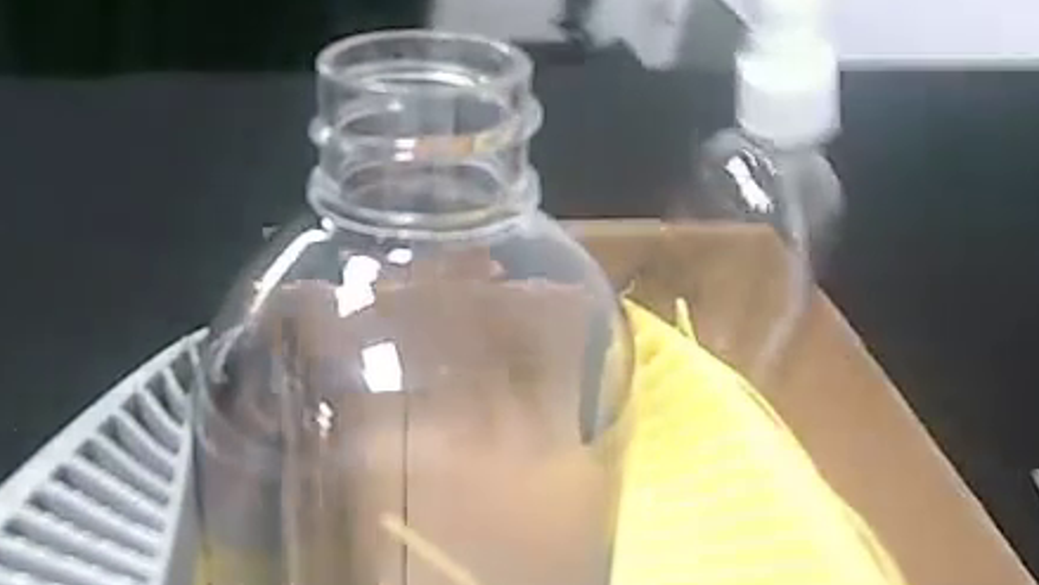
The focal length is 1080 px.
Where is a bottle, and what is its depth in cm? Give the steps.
Position in the image: (415, 377)
Edges: (197, 382), (628, 382)
Apparent span = 628 - 197 = 431 px
Actual span ~ 4.1 cm
Depth = focal length * actual span / apparent span = 1080 * 4.1 / 431 = 10.3 cm
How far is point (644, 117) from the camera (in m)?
0.507
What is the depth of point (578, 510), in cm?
9.5
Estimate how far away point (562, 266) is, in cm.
10.1
